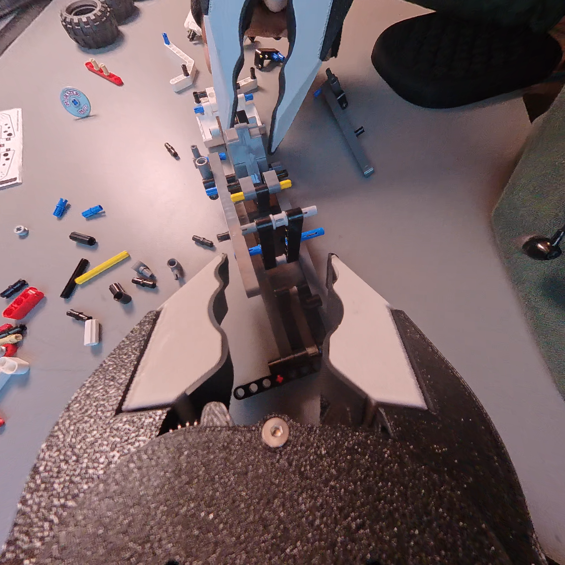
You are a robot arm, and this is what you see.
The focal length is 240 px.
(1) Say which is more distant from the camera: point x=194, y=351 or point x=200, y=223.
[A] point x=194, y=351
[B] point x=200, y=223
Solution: [B] point x=200, y=223
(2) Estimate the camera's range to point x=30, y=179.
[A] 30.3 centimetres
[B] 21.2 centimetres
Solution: [B] 21.2 centimetres
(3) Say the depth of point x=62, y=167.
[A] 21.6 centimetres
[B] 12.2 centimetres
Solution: [A] 21.6 centimetres
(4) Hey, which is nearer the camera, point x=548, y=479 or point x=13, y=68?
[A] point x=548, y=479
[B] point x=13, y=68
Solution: [A] point x=548, y=479
